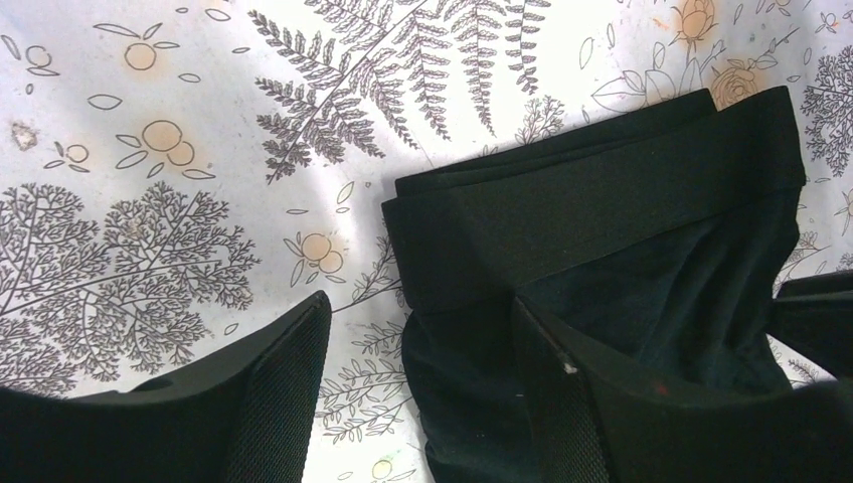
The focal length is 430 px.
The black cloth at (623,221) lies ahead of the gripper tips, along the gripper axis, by three centimetres.
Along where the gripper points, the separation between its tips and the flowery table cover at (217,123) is four centimetres.
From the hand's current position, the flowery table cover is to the left.
